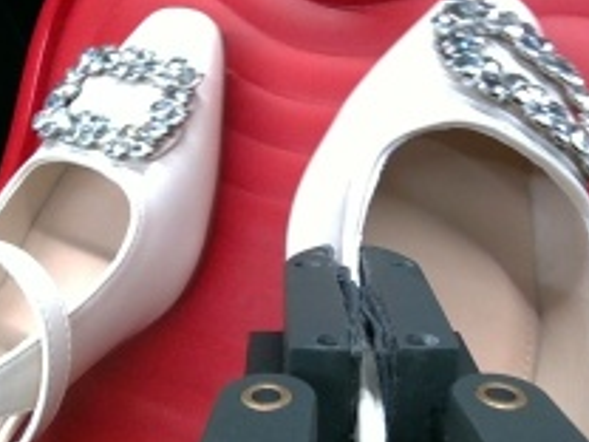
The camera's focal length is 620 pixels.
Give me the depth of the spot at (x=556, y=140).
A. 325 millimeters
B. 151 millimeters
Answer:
B.
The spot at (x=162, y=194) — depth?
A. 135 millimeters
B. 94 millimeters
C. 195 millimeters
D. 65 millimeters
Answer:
C.
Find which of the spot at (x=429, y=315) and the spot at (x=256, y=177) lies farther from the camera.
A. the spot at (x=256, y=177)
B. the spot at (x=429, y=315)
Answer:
A.
